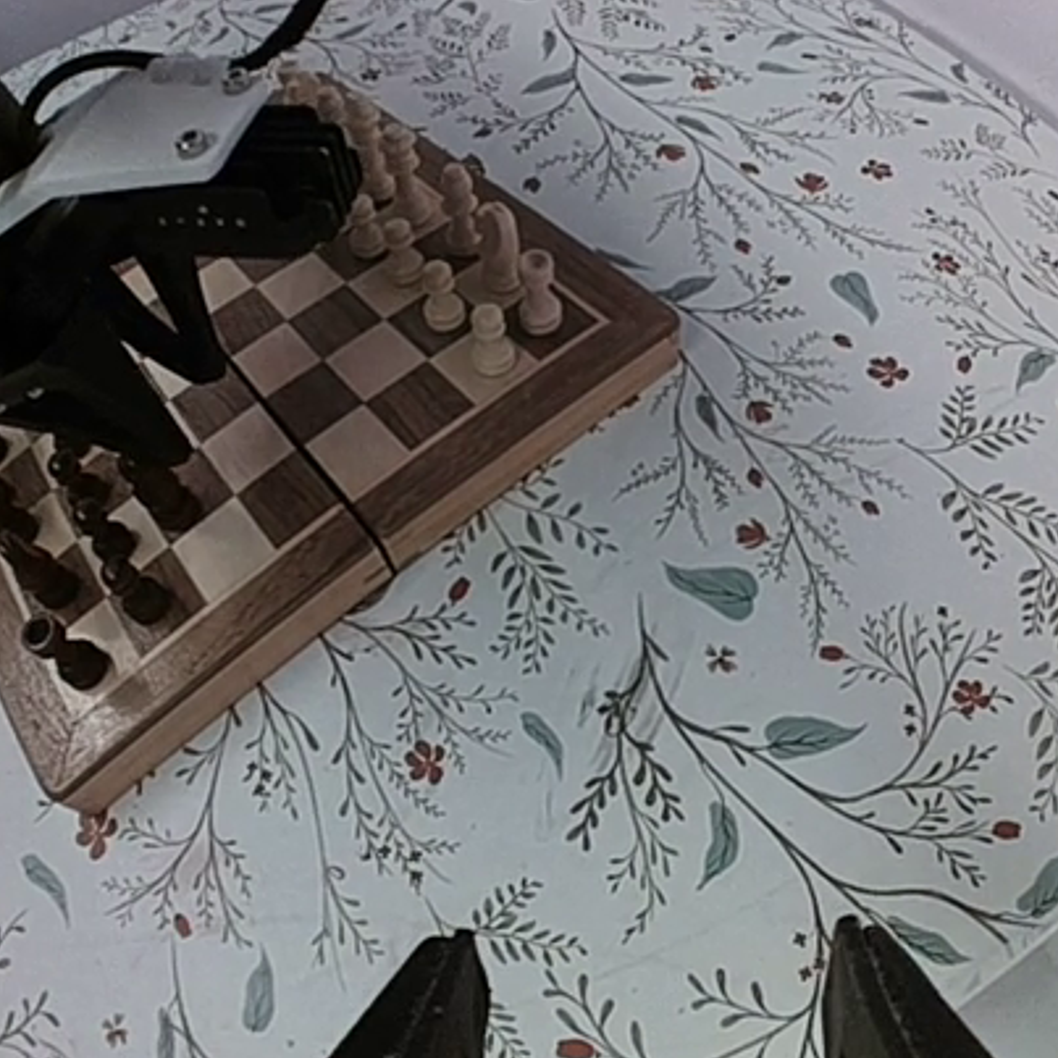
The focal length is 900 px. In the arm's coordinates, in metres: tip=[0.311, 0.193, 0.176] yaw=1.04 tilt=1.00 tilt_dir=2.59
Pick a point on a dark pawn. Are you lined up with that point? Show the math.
Dark pawn: at (85, 665)
Where the gripper would land if it went straight down: (638, 998)
Gap right in the picture ≈ -0.180 m
Gap up in the picture ≈ 0.091 m
Picture right, in the arm's axes = (cos(yaw), sin(yaw)) = (cos(1.04), sin(1.04)) = (0.506, 0.862)
Picture up, in the arm's axes = (-sin(yaw), cos(yaw)) = (-0.862, 0.506)
Move = gap right × picture right + gap up × picture up = -0.180 × (0.506, 0.862) + 0.091 × (-0.862, 0.506) = (-0.170, -0.109) m
New position = tip + move = (0.311, 0.193) + (-0.170, -0.109) = (0.141, 0.084) m
Length of the move = √((-0.170)² + (-0.109)²) = 0.202 m
Lined up (within 0.02 m)? 0.202 ≥ 0.02, so no
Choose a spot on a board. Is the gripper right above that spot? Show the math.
Board: at (353, 439)
Where the gripper would land if it went straight down: (638, 998)
Gap right in the picture ≈ -0.098 m
Gap up in the picture ≈ 0.183 m
Picture right, in the arm's axes = (cos(yaw), sin(yaw)) = (cos(1.04), sin(1.04)) = (0.506, 0.862)
Picture up, in the arm's axes = (-sin(yaw), cos(yaw)) = (-0.862, 0.506)
Move = gap right × picture right + gap up × picture up = -0.098 × (0.506, 0.862) + 0.183 × (-0.862, 0.506) = (-0.207, 0.008) m
New position = tip + move = (0.311, 0.193) + (-0.207, 0.008) = (0.104, 0.201) m
Length of the move = √((-0.207)² + 0.008²) = 0.207 m
Lined up (within 0.02 m)? 0.207 ≥ 0.02, so no
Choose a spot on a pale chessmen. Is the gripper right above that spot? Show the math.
Pale chessmen: at (444, 311)
Where the gripper would land if it went straight down: (638, 998)
Gap right in the picture ≈ -0.069 m
Gap up in the picture ≈ 0.238 m
Picture right, in the arm's axes = (cos(yaw), sin(yaw)) = (cos(1.04), sin(1.04)) = (0.506, 0.862)
Picture up, in the arm's axes = (-sin(yaw), cos(yaw)) = (-0.862, 0.506)
Move = gap right × picture right + gap up × picture up = -0.069 × (0.506, 0.862) + 0.238 × (-0.862, 0.506) = (-0.240, 0.061) m
New position = tip + move = (0.311, 0.193) + (-0.240, 0.061) = (0.071, 0.254) m
Length of the move = √((-0.240)² + 0.061²) = 0.248 m
Lined up (within 0.02 m)? 0.248 ≥ 0.02, so no
